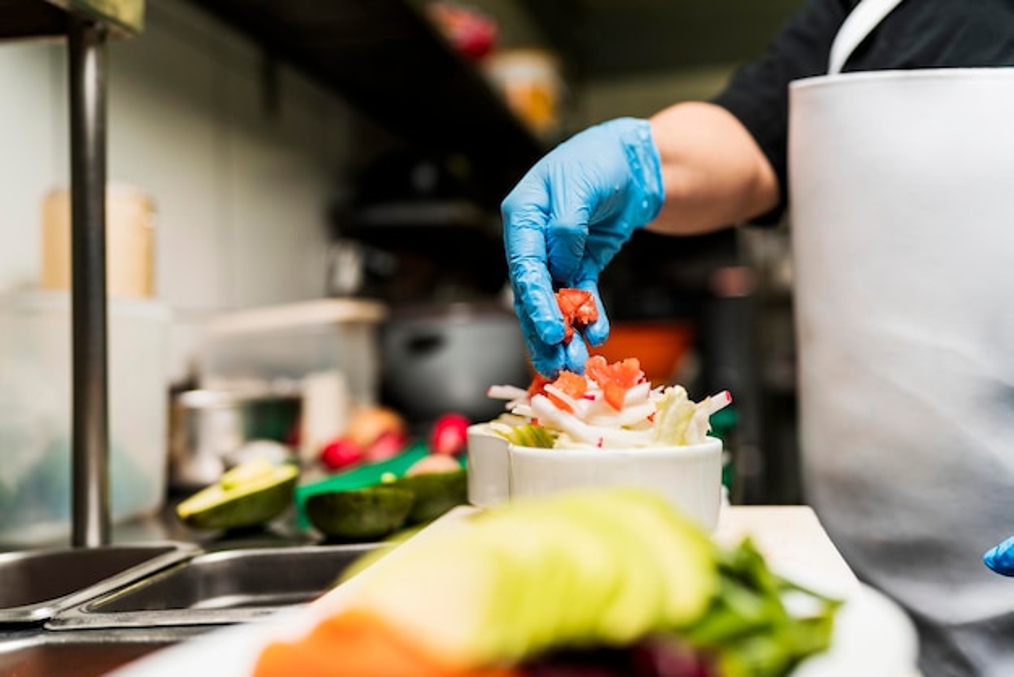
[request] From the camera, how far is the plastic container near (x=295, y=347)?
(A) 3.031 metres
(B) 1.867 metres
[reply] (B) 1.867 metres
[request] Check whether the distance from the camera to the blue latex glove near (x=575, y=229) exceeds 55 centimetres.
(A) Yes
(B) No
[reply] (A) Yes
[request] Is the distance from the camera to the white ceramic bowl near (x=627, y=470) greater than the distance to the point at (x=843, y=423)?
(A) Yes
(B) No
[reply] (B) No
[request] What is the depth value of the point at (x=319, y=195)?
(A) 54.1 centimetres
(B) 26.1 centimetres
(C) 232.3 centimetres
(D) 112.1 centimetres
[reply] (C) 232.3 centimetres
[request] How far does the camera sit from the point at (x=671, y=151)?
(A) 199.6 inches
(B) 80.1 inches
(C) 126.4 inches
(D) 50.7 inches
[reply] (D) 50.7 inches
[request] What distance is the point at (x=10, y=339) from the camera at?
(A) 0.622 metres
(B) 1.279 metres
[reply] (B) 1.279 metres
